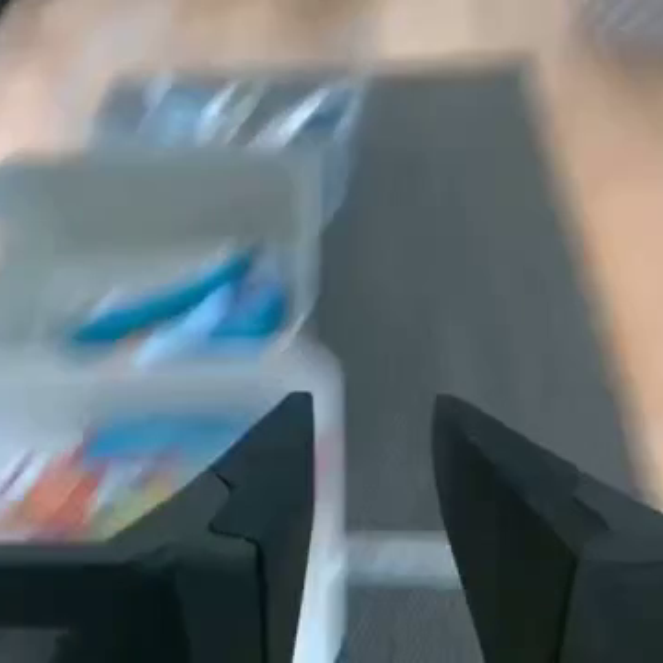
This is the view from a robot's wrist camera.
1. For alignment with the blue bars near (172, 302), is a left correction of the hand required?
yes
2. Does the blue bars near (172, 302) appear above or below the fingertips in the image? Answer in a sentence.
The blue bars near (172, 302) appears above the fingertips in the image.
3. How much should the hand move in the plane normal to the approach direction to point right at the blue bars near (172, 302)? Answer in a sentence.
Move 94mm left and 49mm down.
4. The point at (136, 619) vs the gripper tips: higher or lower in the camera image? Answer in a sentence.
The point at (136, 619) is lower in the camera image.
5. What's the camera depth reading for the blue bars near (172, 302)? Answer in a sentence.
I'd say 336mm.
